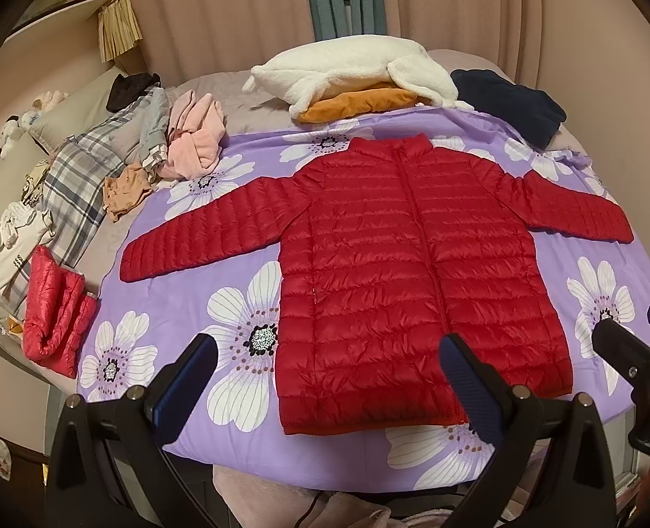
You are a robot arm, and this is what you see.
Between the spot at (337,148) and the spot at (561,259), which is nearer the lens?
spot at (561,259)
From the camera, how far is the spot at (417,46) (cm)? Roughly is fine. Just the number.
56
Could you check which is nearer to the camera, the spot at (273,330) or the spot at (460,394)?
spot at (460,394)
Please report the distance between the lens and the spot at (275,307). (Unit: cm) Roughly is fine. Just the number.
37
